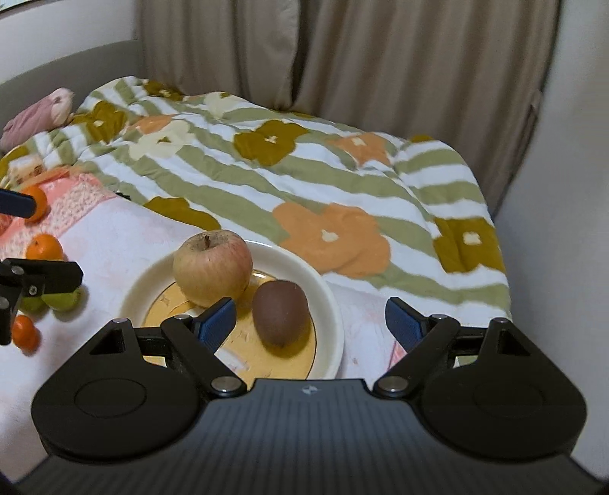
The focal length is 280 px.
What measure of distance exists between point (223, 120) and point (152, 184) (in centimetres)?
52.9

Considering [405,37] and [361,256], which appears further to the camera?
[405,37]

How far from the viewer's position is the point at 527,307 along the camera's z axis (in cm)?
67.9

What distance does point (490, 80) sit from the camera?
0.869 metres

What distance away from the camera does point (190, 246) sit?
0.779 ft

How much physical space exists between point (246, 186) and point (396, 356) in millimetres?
607

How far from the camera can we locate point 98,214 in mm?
341

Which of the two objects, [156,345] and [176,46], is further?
[176,46]

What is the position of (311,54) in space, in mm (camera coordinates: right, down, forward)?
(17, -755, 1025)

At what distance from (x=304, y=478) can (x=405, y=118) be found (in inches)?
51.39

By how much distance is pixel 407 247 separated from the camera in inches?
24.12

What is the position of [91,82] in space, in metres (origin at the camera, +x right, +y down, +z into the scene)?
(-1.130, -0.793, 0.993)

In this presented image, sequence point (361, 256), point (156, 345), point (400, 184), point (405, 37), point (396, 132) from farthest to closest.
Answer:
point (396, 132), point (405, 37), point (400, 184), point (361, 256), point (156, 345)

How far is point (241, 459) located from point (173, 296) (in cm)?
25.6

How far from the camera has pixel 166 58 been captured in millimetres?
1295

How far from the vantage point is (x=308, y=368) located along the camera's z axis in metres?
0.223

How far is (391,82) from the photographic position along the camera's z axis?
41.54 inches

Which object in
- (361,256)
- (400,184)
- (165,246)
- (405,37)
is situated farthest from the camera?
(405,37)

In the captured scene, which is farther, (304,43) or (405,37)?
(304,43)

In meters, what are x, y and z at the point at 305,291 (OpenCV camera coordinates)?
(-0.002, 0.055, 0.270)

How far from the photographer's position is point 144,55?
1.302 m

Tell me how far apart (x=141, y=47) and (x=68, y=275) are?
1772 millimetres

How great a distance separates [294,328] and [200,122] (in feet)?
3.379
